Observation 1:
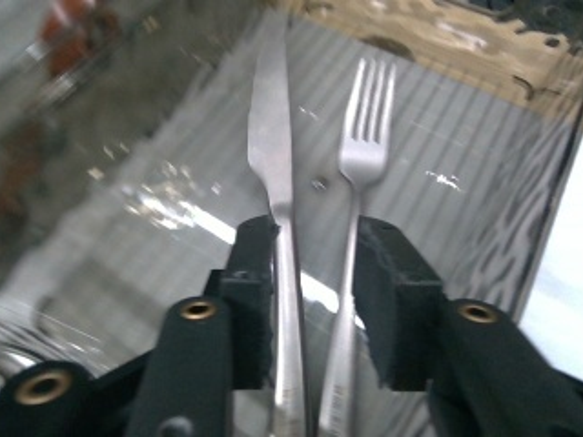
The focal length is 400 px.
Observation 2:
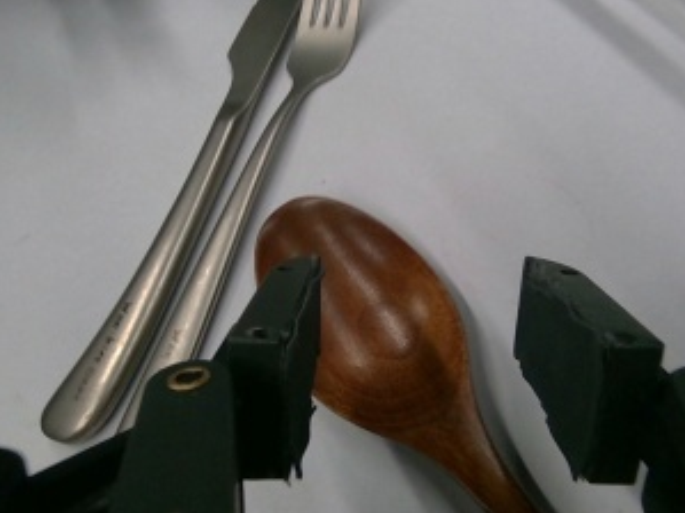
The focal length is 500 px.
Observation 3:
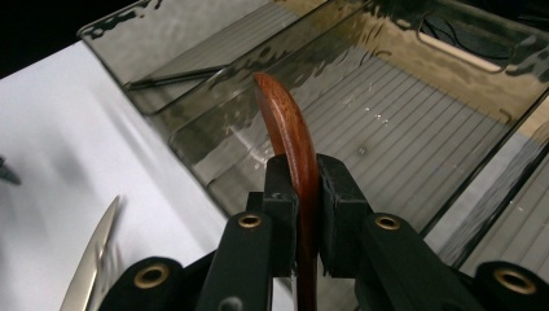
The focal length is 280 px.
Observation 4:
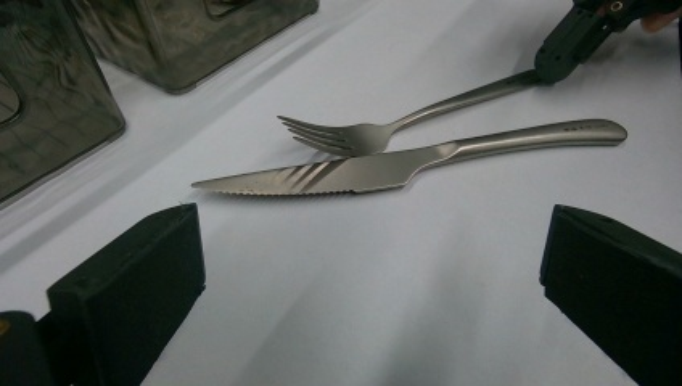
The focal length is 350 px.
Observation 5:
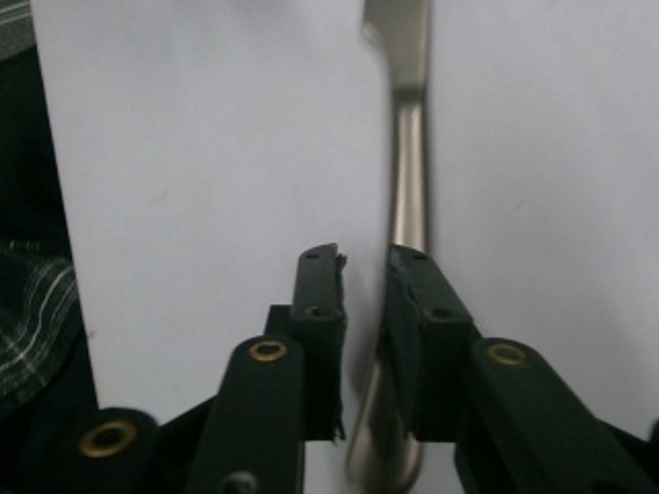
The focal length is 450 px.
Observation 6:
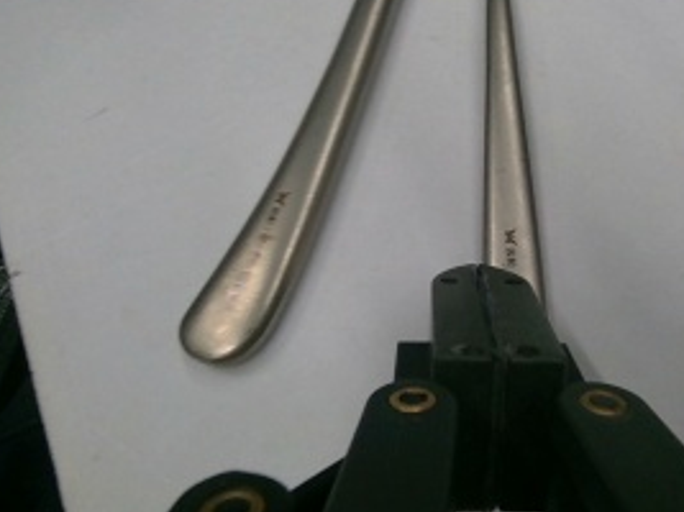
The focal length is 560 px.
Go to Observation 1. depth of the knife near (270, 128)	21.8 centimetres.
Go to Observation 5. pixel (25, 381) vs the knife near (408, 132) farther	Pixel (25, 381).
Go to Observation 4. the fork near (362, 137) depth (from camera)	17.9 centimetres.
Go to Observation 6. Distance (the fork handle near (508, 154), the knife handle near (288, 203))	5.0 centimetres.
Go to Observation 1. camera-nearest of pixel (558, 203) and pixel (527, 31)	Pixel (558, 203).
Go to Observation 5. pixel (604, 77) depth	13.6 centimetres.
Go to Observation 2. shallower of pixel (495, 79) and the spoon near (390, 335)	The spoon near (390, 335).
